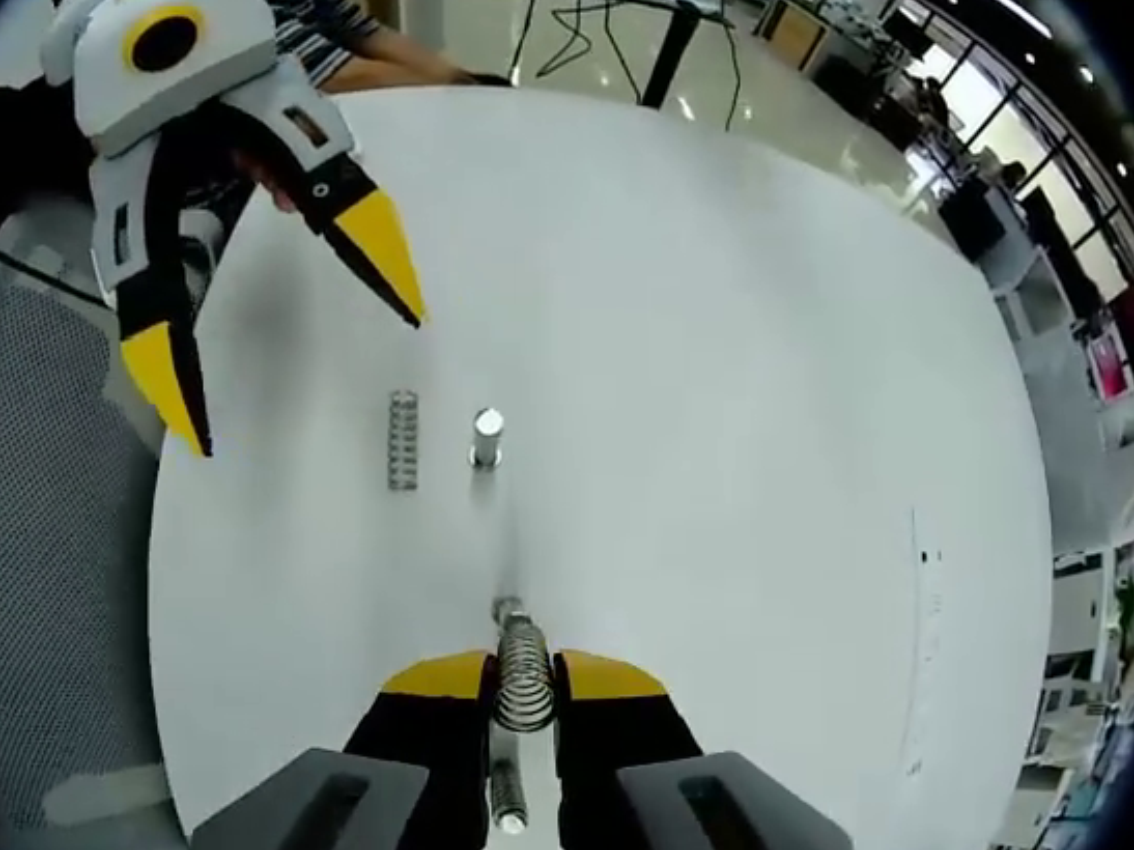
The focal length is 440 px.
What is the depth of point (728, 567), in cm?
22.8
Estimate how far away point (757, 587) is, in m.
0.23
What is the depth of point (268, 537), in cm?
21.1
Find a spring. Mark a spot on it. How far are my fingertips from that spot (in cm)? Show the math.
Where the fingertips would meet: at (521, 667), depth ≈ 12.5 cm
Spring: at (401, 444), depth ≈ 22.9 cm
Forward = object depth − fingertip depth = 22.9 − 12.5 = 10.4 cm
Right of the fingertips ≈ -6.1 cm
Down from the fingertips ≈ -7.3 cm
Distance = √(forward² + right² + down²) = √(10.4² + (-6.1)² + (-7.3)²) = 14.1 cm
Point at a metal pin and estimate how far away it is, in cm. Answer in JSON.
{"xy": [488, 423], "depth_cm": 17.7}
